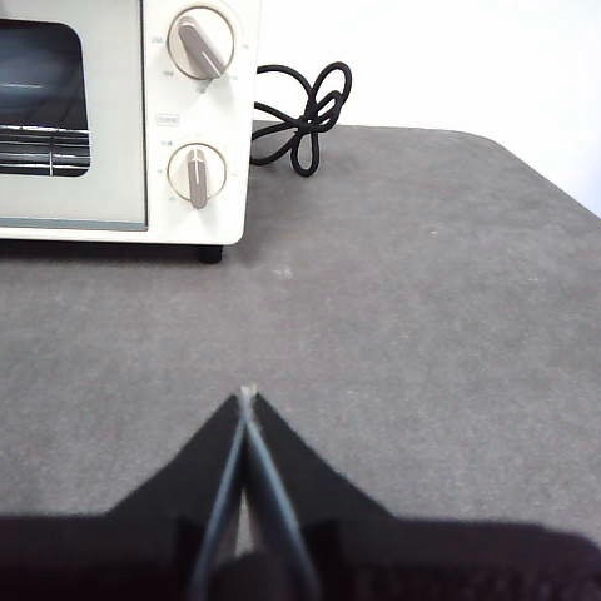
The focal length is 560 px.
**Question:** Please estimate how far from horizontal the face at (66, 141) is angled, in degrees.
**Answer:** 89

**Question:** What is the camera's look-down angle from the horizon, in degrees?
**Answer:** 33

